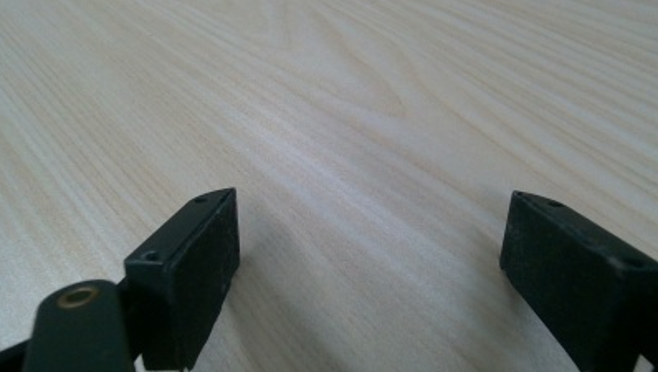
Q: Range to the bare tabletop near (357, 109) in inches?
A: 5.3 inches.
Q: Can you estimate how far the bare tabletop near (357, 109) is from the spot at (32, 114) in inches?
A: 4.8 inches.
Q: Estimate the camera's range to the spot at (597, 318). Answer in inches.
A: 2.4 inches.
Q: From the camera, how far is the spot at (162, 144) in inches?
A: 5.0 inches.
